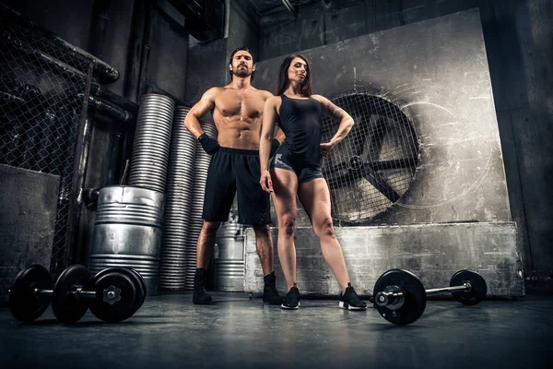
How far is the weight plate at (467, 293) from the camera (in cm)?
266.2
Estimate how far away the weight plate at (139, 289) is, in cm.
176.5
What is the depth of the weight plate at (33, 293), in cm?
177.3
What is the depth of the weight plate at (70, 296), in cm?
168.9
